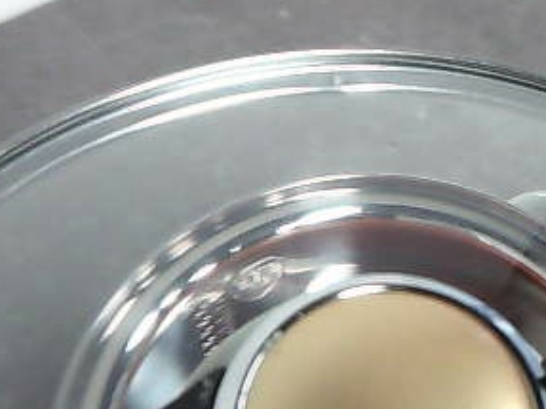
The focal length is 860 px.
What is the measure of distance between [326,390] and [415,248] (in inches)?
3.50

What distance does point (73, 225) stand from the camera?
0.195m

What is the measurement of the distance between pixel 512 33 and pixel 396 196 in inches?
20.87

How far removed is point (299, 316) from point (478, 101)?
11.5 cm

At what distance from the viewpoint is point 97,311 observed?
0.191 meters

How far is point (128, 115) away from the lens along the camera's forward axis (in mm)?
205

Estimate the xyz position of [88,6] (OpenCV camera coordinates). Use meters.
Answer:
(-0.151, -0.164, 0.746)

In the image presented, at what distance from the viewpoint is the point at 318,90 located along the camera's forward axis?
0.210m

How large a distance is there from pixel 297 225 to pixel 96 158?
48 mm

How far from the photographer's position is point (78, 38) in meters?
0.718

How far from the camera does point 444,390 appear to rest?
4.04 inches

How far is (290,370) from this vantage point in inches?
4.20

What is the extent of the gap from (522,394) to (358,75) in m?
0.122

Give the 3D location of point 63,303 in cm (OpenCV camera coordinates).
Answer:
(-4.4, 2.1, 19.1)

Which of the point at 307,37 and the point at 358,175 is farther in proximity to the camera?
the point at 307,37

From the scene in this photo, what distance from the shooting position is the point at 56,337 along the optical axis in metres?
0.188

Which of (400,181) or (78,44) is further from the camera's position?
(78,44)

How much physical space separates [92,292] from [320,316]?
9.2 cm

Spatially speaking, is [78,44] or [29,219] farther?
[78,44]

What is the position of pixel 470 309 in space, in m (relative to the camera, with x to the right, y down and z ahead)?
(0.025, 0.014, 0.109)

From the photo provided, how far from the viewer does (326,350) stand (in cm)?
10.8
